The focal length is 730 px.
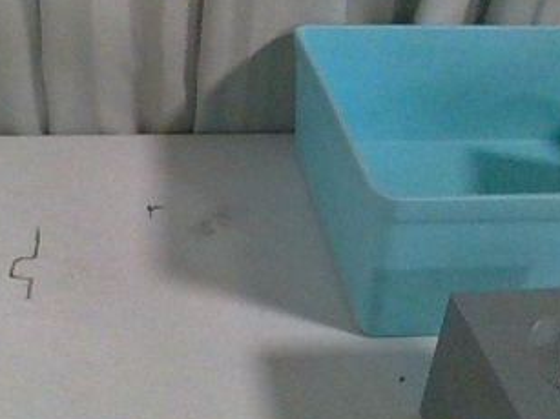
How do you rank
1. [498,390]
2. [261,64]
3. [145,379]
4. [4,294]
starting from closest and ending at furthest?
[498,390], [145,379], [4,294], [261,64]

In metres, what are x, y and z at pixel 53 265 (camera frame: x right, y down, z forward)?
(-0.145, 0.036, 0.458)

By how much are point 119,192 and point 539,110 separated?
1.161 ft

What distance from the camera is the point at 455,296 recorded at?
1.134 ft

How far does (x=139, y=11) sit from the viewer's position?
0.530 m

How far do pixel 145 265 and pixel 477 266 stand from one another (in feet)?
0.658

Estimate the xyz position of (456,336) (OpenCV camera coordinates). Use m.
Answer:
(0.078, 0.056, 0.343)

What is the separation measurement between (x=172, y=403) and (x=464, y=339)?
0.150 m

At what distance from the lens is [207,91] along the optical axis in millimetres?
581

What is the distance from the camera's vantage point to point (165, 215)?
20.20 inches

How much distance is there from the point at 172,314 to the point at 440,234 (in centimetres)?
16.1

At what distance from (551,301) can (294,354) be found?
5.49 inches

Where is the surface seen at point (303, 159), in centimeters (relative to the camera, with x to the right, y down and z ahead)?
(1.7, -3.8, 54.9)

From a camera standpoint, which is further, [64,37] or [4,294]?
[64,37]

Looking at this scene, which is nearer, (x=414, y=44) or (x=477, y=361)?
(x=477, y=361)

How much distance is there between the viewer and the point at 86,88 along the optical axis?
0.563m

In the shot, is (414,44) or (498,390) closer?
(498,390)

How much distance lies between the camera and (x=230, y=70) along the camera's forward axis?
0.570 meters

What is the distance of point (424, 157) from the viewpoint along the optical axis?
607mm

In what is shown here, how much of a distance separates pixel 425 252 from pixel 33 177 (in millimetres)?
304

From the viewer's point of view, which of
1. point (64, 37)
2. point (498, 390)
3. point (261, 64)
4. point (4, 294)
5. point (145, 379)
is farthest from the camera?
point (261, 64)

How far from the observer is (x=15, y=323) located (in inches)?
16.26

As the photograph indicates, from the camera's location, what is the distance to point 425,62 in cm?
58.4
